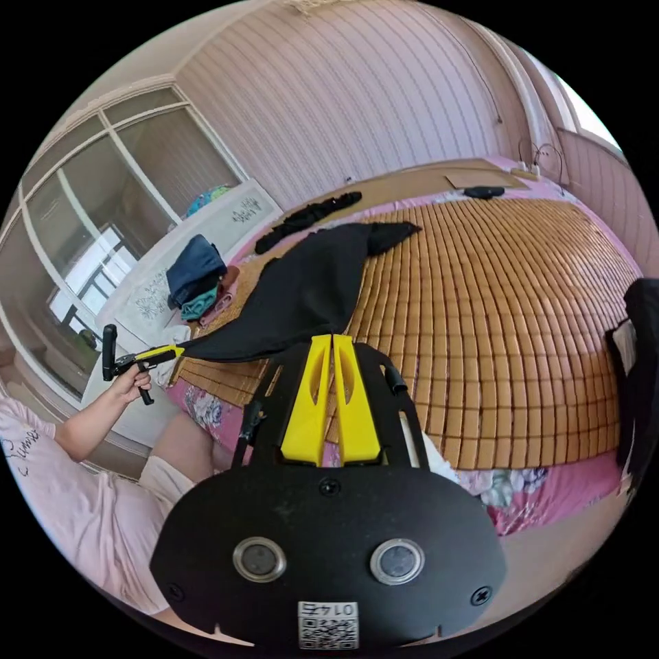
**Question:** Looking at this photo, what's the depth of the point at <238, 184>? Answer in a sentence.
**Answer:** The estimated depth of the point at <238, 184> from the camera is 56.6 inches.

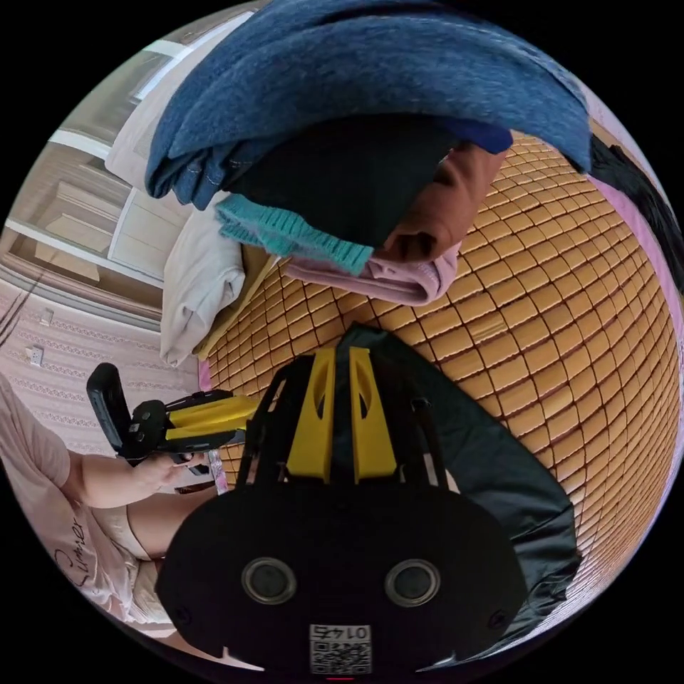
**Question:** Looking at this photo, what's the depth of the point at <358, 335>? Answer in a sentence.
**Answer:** The estimated depth of the point at <358, 335> from the camera is 8.7 inches.

